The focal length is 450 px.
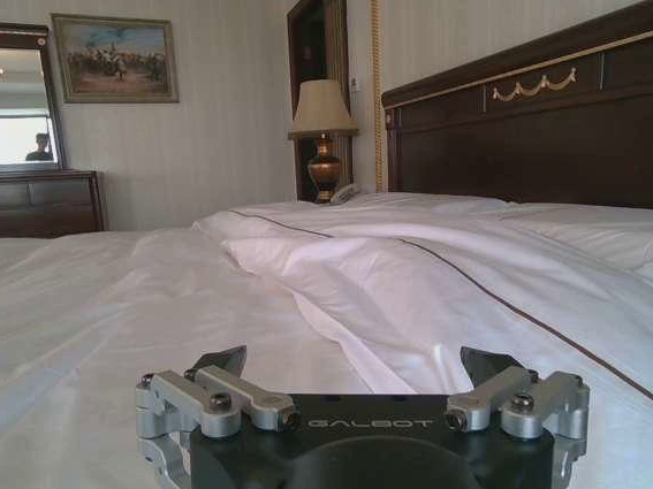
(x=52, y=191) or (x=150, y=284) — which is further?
(x=52, y=191)

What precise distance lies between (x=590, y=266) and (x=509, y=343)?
0.605 ft

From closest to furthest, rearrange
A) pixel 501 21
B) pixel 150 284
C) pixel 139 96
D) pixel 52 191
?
pixel 150 284 < pixel 501 21 < pixel 52 191 < pixel 139 96

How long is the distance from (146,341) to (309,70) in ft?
11.411

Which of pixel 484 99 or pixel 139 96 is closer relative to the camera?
pixel 484 99

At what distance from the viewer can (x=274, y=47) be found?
12.346 feet

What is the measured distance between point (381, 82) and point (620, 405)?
2329mm

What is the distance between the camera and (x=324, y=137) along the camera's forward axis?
2692 millimetres

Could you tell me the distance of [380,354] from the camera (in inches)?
17.18

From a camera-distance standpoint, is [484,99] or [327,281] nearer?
[327,281]

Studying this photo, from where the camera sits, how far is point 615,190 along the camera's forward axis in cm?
123.4

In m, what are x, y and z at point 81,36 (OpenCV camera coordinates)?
(-1.750, -1.489, 3.243)

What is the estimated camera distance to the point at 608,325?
0.385m

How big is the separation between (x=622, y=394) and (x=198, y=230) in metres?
1.461

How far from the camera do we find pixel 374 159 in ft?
8.378

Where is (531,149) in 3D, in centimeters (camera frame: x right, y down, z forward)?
(68.2, -31.8, 148.9)

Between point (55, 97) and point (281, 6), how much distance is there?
1.878 m

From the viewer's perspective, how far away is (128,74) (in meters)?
3.387

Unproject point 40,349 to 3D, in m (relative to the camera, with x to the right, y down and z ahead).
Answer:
(-0.366, 0.135, 0.578)

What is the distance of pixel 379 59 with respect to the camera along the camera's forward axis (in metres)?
2.418

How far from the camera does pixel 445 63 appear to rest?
6.289 ft

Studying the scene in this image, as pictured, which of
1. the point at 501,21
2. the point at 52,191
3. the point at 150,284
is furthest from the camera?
the point at 52,191

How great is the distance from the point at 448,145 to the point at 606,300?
1.572 meters
